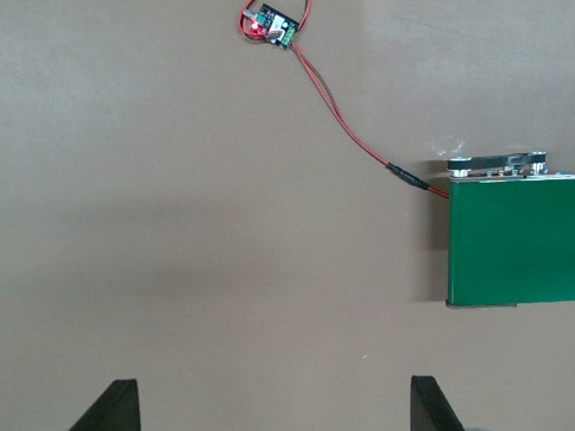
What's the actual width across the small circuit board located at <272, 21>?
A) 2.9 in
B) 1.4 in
B
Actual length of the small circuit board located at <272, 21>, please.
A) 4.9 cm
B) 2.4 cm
A
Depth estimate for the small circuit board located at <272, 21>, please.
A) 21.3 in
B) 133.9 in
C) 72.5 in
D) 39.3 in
A
